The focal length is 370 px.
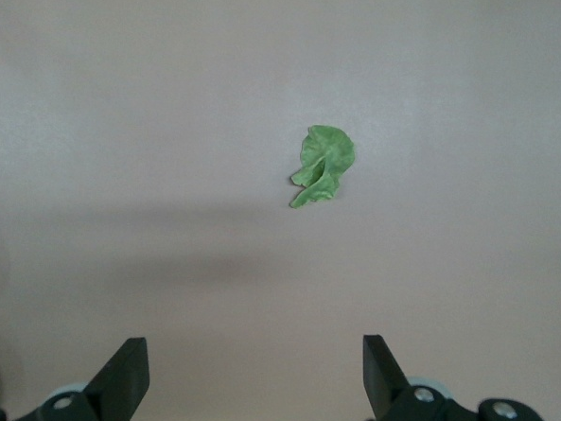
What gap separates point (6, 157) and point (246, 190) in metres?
0.38

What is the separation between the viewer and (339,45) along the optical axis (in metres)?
0.54

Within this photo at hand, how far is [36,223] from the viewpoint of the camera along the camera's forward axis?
1.888ft

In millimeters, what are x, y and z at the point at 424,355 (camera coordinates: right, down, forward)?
(238, 239, 604)

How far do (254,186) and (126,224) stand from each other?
0.21 meters

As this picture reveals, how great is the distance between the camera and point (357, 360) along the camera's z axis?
23.81 inches

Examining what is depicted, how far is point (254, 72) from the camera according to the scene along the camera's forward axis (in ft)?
1.79

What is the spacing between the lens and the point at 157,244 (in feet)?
1.90

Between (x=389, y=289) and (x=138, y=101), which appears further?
(x=389, y=289)

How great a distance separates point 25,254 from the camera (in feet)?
1.91

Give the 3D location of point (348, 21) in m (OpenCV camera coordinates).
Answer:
(0.101, -0.280, 0.537)

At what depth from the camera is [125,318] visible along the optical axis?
0.59 m

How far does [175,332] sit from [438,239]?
17.71 inches

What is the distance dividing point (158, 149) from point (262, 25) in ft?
0.80

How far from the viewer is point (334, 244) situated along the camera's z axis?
580mm

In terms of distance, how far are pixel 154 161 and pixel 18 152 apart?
0.21 m

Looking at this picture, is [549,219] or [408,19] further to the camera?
[549,219]

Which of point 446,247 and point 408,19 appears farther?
point 446,247

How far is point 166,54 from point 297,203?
29.8 cm

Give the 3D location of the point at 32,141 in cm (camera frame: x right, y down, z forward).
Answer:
(-38.3, -10.7, 55.9)

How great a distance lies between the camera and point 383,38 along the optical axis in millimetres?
540
